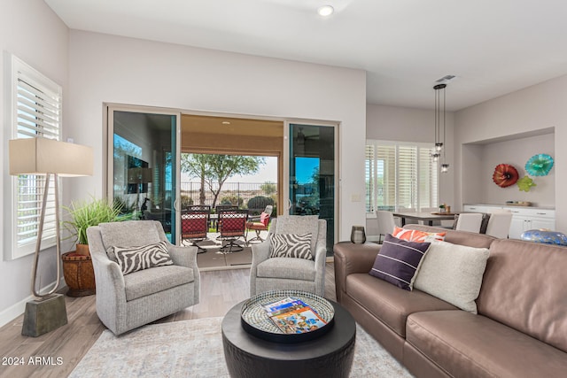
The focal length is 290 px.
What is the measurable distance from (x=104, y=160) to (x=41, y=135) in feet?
2.45

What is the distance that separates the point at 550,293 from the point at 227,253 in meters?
4.74

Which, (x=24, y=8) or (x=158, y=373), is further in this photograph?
(x=24, y=8)

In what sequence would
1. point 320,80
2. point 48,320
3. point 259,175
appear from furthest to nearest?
point 259,175 > point 320,80 > point 48,320

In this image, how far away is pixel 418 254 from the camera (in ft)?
7.11

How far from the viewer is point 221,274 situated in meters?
4.02

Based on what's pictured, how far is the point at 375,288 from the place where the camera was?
2166 mm

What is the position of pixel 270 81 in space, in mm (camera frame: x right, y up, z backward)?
(-194, 1632, -4320)

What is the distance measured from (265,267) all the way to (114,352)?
53.1 inches

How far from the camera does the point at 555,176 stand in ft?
16.3

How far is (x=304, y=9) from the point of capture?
3.16 meters

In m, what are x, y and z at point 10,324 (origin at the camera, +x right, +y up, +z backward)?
(-2.37, -1.18, -2.49)

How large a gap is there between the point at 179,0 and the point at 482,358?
382cm

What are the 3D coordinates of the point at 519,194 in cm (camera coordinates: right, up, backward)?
(504, -11, -611)

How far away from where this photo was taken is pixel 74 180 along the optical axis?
359 cm

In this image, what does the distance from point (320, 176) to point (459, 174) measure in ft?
14.0

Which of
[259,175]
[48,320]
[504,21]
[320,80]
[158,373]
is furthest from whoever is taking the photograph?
[259,175]

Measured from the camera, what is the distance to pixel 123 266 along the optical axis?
8.25ft

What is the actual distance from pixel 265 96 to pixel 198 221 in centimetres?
271

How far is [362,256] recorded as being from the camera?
264 centimetres

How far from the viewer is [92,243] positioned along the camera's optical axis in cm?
251

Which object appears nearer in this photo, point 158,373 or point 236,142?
point 158,373

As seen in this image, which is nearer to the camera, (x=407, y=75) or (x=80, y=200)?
(x=80, y=200)
